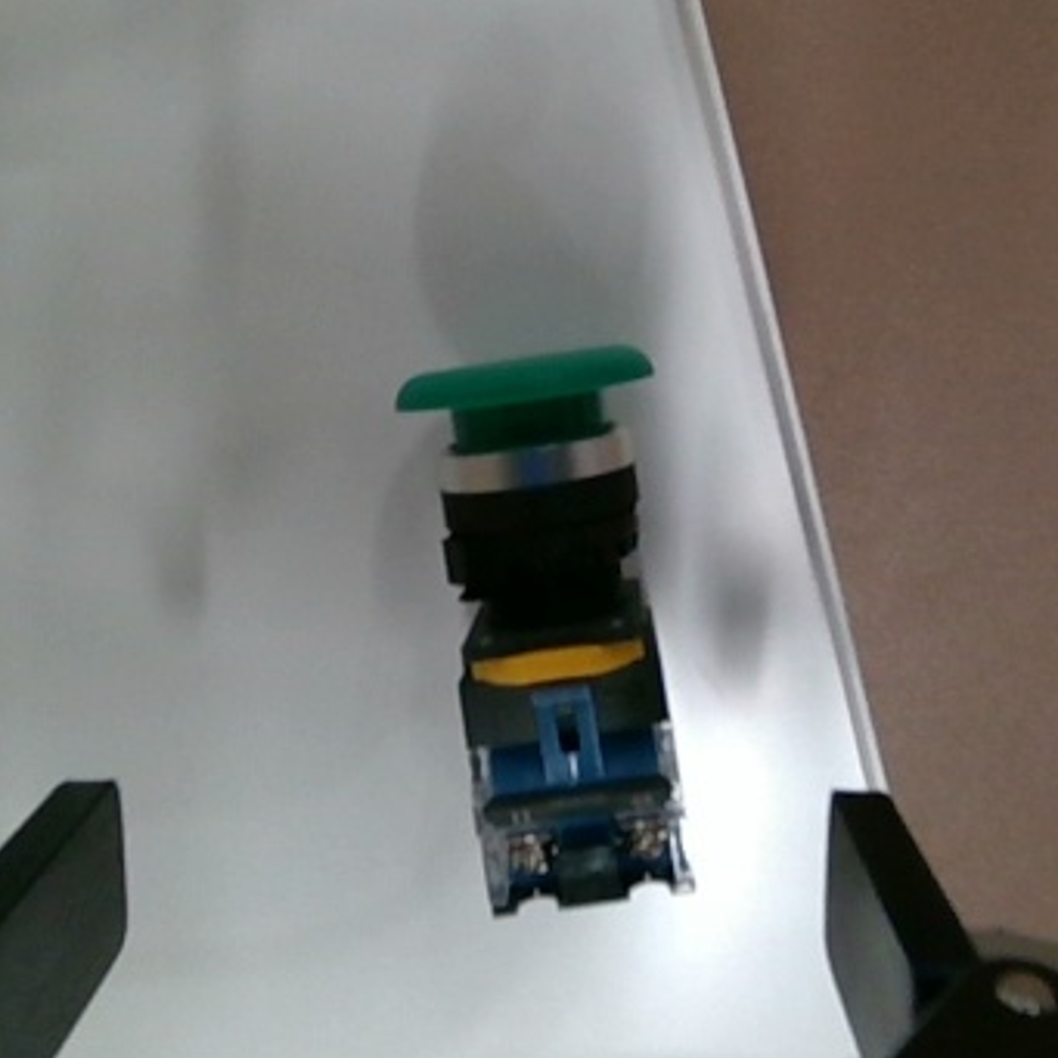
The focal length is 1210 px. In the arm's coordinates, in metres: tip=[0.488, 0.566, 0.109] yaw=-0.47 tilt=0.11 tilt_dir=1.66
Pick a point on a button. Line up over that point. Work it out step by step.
Button: pixel (544, 628)
Going straight down, the gripper lands at: (488, 813)
Gap right in the image: about 0.009 m
Gap up in the image: about 0.025 m
Image right, in the arm's axes = (cos(yaw), sin(yaw)) = (cos(-0.47), sin(-0.47)) = (0.892, -0.453)
Image up, in the arm's axes = (-sin(yaw), cos(yaw)) = (0.453, 0.892)
Move = gap right * image right + gap up * image up = 0.009 * (0.892, -0.453) + 0.025 * (0.453, 0.892) = (0.019, 0.018) m
Goal = tip + move = (0.488, 0.566) + (0.019, 0.018) = (0.507, 0.584) m
Distance to move = sqrt(0.019^2 + 0.018^2) = 0.026 m
Lined up before the move (within 0.02 m)? 0.026 >= 0.02, so no
